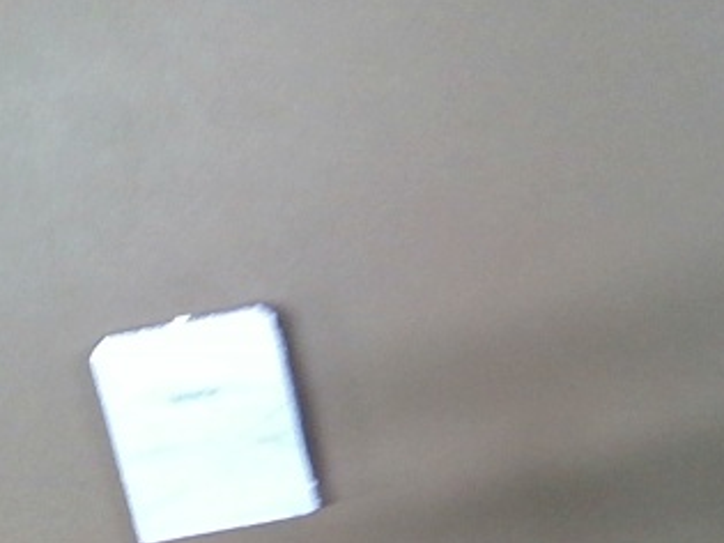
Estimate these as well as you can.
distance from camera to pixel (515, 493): 36.3 cm
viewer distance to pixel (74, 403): 35.9 cm
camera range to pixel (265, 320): 35.3 cm
